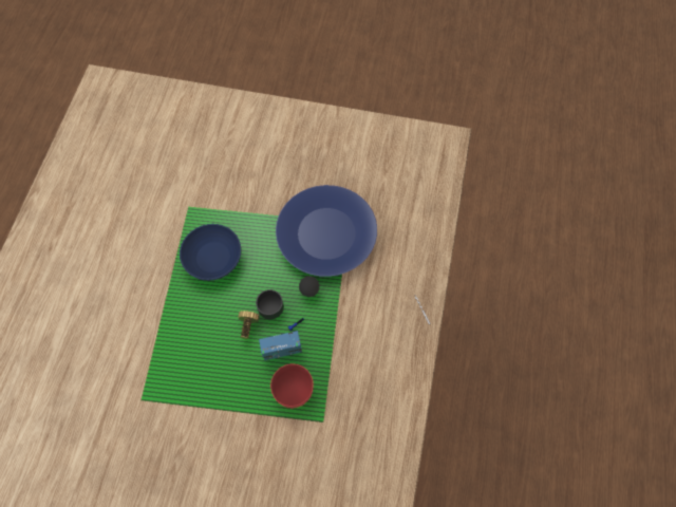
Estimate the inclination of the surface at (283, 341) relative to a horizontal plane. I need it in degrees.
0

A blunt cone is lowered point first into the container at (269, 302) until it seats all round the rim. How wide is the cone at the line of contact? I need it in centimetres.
5

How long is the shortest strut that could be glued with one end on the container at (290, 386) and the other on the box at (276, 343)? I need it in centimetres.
3

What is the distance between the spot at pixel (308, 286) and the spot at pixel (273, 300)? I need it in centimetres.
8

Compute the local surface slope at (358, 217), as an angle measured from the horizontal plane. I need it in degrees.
24

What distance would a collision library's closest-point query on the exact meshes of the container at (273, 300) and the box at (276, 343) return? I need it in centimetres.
5

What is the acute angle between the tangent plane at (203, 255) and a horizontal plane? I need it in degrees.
1

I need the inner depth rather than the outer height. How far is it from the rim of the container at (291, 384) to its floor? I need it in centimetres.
3

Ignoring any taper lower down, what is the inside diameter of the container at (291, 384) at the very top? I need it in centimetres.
7

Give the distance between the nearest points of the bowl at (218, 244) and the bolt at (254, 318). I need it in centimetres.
8

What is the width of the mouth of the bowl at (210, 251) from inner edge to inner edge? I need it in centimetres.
11

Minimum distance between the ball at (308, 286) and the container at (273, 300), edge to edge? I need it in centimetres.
4

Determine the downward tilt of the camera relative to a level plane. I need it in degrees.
66

